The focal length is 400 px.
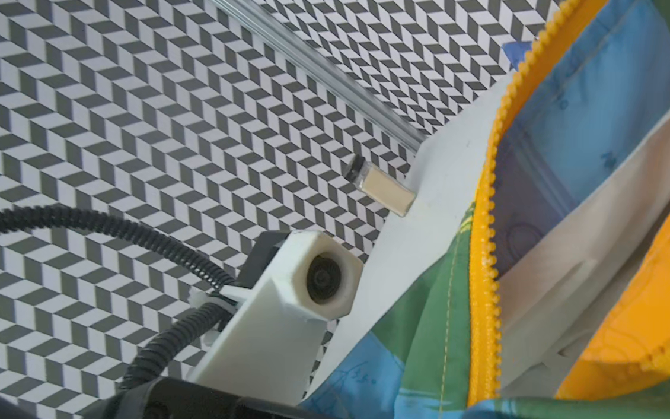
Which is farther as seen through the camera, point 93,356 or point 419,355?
point 93,356

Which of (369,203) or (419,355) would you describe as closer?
(419,355)

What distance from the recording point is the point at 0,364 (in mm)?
644

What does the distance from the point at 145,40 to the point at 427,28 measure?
456mm

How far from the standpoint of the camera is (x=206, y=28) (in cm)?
80.8

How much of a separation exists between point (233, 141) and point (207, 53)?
0.144 m

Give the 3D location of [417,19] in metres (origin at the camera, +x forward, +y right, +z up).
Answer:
(0.604, 0.128, 0.261)

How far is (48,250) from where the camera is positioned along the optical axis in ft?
2.246

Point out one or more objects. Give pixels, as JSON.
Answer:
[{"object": "zipper strip", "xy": [490, 252]}]

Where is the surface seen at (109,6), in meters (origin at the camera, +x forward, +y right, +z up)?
(0.774, -0.319, 0.282)

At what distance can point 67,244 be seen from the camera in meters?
0.695

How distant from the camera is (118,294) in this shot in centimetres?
70.2

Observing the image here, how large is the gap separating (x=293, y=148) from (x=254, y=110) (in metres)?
0.088

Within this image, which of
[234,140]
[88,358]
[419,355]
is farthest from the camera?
[234,140]

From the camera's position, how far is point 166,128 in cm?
76.0

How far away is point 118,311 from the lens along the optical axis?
2.288ft

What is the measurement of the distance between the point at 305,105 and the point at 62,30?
342 mm

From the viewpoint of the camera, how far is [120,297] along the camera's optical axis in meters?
0.702
